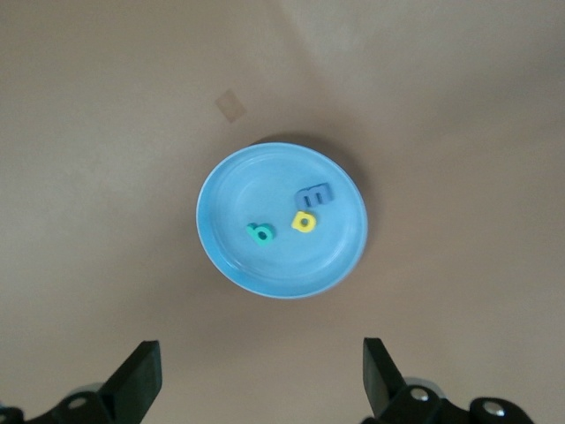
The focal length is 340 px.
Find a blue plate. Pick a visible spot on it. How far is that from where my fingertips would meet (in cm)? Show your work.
Where the fingertips would meet: at (263, 345), depth ≈ 16.4 cm
Blue plate: at (250, 203), depth ≈ 41.1 cm
Ahead = object depth − fingertip depth = 41.1 − 16.4 = 24.7 cm
Right of the fingertips ≈ -3.2 cm
Down from the fingertips ≈ -7.7 cm
Straight-line distance = √(ahead² + right² + down²) = √(24.7² + (-3.2)² + (-7.7)²) = 26.1 cm
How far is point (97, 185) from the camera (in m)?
0.433
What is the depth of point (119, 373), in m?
0.121
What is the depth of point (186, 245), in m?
0.452
